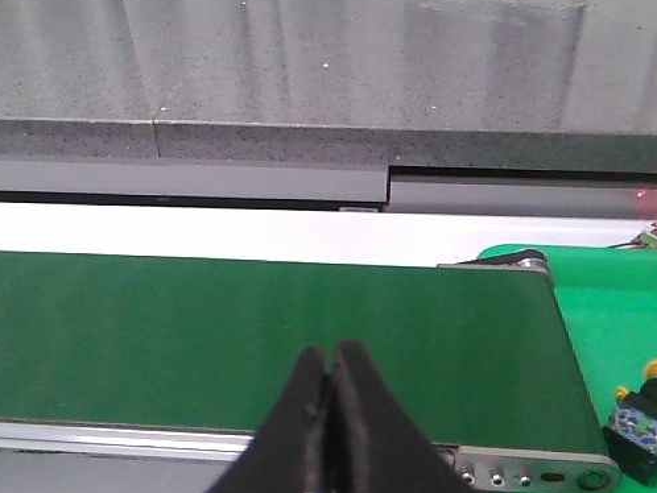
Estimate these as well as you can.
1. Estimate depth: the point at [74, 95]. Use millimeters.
645
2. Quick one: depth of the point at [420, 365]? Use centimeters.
38
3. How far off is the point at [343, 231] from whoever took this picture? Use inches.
24
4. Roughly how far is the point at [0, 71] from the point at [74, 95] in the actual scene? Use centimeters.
12
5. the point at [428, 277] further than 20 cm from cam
Yes
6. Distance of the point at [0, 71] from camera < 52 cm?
No
